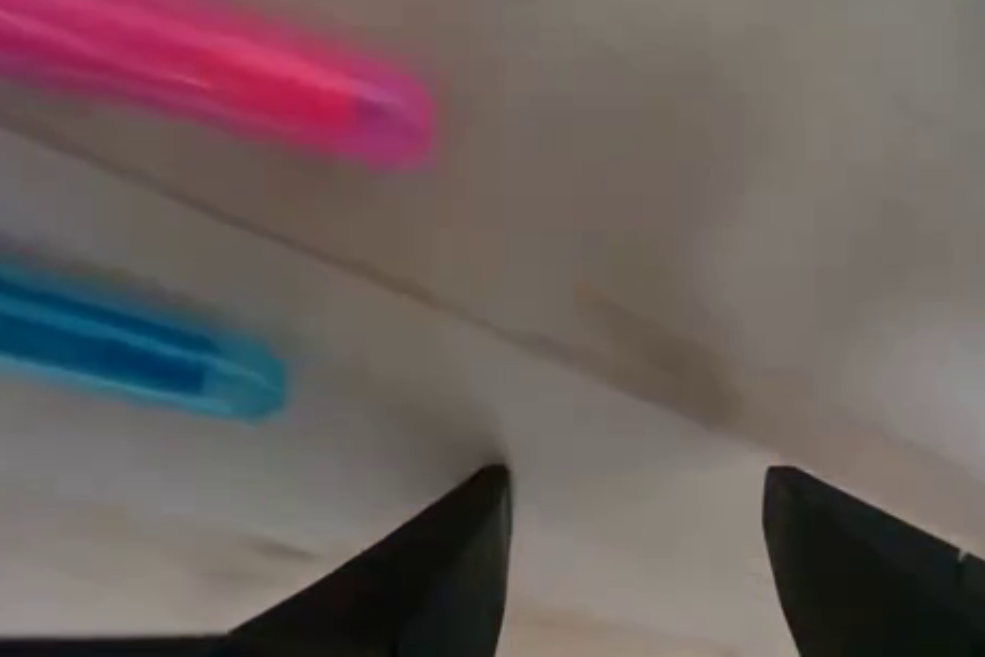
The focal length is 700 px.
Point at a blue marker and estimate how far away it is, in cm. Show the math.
Location: (80, 331)
Edge pixels: (71, 383), (92, 282)
Size in pixels = √((92 − 71)² + (383 − 282)²) = 103 px
Actual size ≈ 1.1 cm
Depth = focal length × actual size / size in pixels = 700 × 1.1 / 103 = 7.5 cm
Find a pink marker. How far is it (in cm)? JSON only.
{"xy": [209, 76], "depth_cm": 6.3}
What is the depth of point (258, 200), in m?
0.07
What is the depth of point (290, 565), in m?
0.11
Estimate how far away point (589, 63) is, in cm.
7.5
